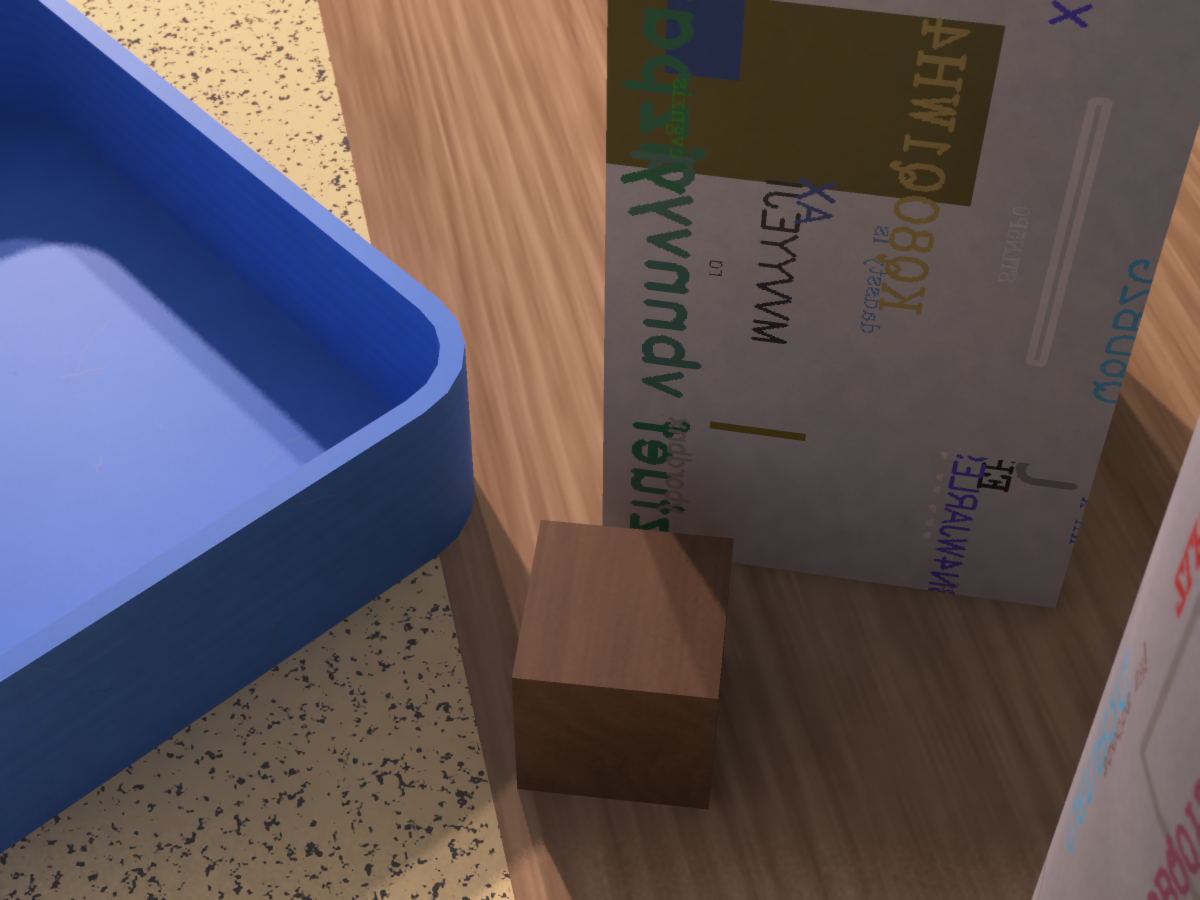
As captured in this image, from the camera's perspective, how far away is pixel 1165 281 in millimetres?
362

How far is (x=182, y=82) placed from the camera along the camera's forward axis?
1.318 feet

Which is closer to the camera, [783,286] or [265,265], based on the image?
[783,286]

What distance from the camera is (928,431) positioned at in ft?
0.935

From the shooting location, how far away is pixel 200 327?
349 mm

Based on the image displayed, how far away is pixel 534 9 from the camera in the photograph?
41.9cm

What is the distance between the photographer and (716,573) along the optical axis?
279 mm

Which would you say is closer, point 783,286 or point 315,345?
point 783,286

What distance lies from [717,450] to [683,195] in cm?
5.1

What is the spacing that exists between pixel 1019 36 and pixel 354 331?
138 millimetres

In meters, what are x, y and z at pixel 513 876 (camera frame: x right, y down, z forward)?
(-0.012, 0.061, 0.278)

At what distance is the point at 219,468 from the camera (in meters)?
0.326

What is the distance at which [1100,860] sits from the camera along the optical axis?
0.514ft

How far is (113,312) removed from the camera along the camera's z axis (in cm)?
35.1

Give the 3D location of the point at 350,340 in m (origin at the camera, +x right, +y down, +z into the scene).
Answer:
(-0.043, -0.019, 0.334)

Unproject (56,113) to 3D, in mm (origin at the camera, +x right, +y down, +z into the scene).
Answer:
(-109, -67, 386)

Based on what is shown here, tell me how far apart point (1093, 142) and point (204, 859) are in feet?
0.521

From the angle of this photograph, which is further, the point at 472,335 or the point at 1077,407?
the point at 472,335

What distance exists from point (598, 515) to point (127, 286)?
101 millimetres

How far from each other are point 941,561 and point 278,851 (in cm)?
11.2

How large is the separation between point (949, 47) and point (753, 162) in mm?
31
